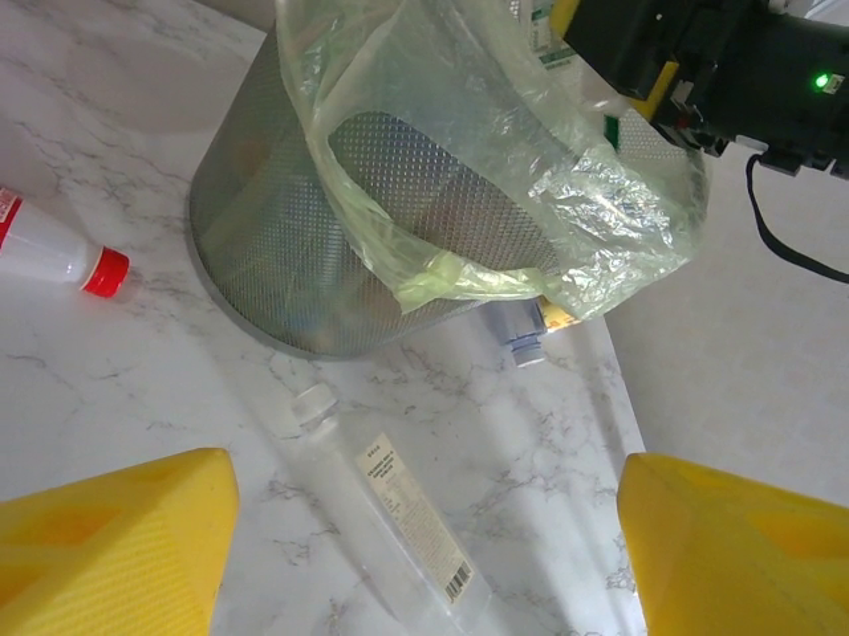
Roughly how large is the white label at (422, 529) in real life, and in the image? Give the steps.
Actual size ~ 12.3 cm
Edges: (369, 447), (463, 591)
Size in pixels = sqrt((463 - 369)**2 + (591 - 447)**2) = 172 px
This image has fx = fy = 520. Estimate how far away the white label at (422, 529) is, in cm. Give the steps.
Distance from the camera = focal length * actual size / size in pixels = 520 * 12.3 / 172 = 37.2 cm
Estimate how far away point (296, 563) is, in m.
0.353
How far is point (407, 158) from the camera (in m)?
0.218
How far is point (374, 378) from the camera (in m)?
0.456
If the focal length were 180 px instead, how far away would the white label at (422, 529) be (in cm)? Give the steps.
Distance from the camera = focal length * actual size / size in pixels = 180 * 12.3 / 172 = 12.9 cm
